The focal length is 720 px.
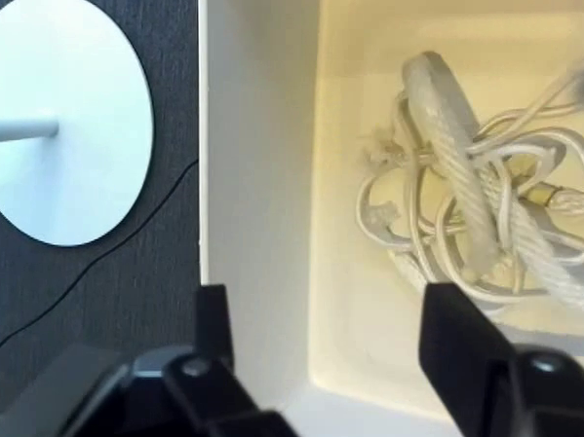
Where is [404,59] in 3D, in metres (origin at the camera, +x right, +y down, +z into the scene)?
(0.083, -0.120, 0.562)

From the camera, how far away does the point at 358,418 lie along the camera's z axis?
0.618 m

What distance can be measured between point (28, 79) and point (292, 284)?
4.230 feet

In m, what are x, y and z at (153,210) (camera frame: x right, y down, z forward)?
(-0.310, -0.018, 1.574)

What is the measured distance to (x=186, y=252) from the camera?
5.080 feet

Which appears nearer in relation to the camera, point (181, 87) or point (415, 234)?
point (415, 234)

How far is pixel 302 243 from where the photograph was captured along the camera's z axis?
613 mm

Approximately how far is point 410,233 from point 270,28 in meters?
0.192

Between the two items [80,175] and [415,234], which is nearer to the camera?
[415,234]

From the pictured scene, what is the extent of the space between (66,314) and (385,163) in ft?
4.491

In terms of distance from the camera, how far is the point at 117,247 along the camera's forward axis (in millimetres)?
1639

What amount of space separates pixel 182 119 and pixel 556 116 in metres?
1.076

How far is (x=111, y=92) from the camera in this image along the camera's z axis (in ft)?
5.106

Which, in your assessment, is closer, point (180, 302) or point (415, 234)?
point (415, 234)

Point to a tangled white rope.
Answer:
(451, 144)

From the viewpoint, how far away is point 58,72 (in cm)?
161.8

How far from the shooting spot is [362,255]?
0.605 meters

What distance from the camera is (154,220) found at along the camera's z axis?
5.168ft
